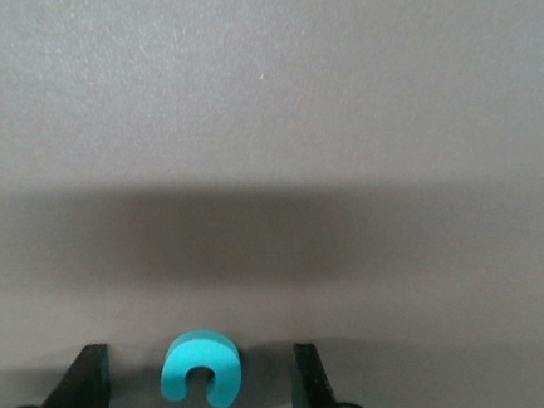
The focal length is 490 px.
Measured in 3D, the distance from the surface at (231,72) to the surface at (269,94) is 0.5 inches.
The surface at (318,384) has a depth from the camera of 5.2 inches.
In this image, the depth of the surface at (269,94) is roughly 5.7 inches.
